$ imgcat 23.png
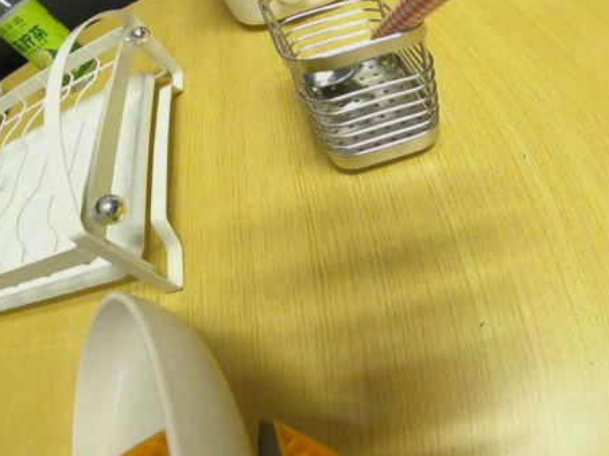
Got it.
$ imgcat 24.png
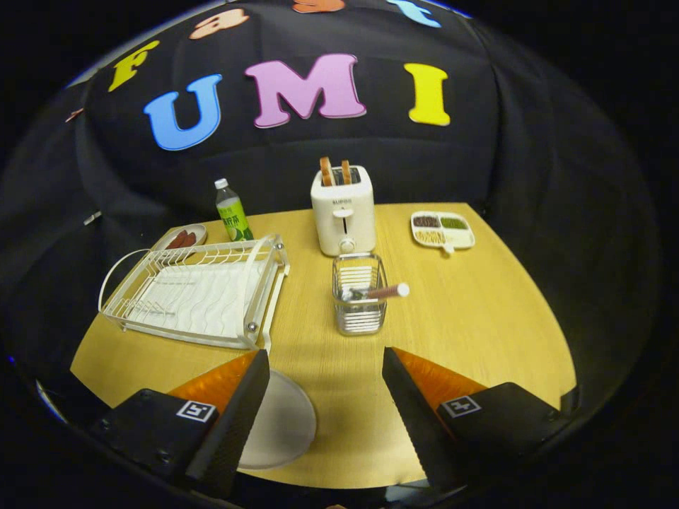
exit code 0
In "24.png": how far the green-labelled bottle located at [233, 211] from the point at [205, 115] 17.4 inches
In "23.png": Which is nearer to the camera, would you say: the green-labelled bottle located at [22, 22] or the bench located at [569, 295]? The bench
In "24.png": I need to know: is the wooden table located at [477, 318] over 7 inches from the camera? Yes
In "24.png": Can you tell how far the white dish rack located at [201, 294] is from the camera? 16.3 inches
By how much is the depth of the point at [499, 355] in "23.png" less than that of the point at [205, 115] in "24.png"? 13.5 inches
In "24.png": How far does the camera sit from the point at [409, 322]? 13.1 inches
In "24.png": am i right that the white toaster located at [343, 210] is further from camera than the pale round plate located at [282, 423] Yes
